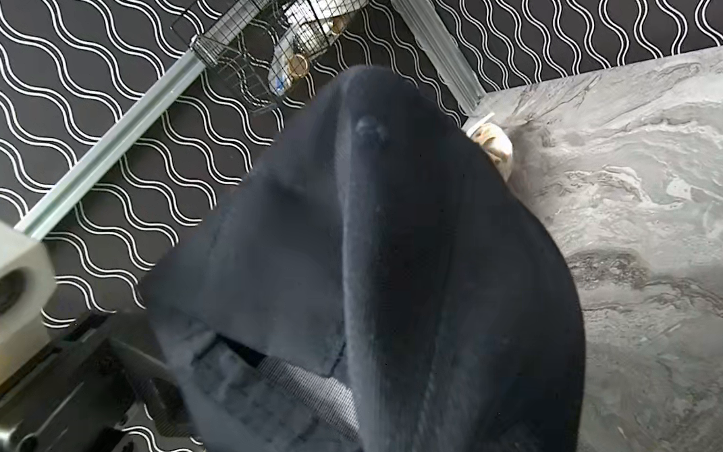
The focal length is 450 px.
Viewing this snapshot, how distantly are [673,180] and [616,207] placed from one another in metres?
0.062

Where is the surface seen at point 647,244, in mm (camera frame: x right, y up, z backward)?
(289, -18, -423)

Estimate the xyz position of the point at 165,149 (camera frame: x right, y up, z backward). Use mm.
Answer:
(-289, 104, -732)

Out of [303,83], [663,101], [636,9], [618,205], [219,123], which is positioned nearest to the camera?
[618,205]

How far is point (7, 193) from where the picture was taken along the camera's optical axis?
0.651m

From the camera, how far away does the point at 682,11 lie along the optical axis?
56.6cm

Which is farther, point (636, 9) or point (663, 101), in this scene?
point (636, 9)

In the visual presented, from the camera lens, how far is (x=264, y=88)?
2.585 ft

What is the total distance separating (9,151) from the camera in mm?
650

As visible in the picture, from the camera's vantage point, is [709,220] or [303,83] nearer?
[709,220]

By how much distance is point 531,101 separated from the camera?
0.776 meters

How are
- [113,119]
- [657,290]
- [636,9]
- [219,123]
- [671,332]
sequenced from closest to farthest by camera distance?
1. [671,332]
2. [657,290]
3. [636,9]
4. [113,119]
5. [219,123]

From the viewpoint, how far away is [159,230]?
73.7 centimetres

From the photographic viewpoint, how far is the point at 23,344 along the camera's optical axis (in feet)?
0.681

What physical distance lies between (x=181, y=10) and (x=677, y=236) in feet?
2.343

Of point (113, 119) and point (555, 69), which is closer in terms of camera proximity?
point (113, 119)

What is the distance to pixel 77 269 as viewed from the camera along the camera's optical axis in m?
0.695

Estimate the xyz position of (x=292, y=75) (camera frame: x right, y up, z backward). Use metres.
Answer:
(-0.092, 0.196, -0.670)

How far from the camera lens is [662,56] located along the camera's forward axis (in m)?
0.625

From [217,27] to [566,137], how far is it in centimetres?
53.6

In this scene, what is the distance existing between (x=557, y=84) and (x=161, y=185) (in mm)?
658

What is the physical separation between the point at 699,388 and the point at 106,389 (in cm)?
38.7

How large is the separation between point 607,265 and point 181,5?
0.676 m
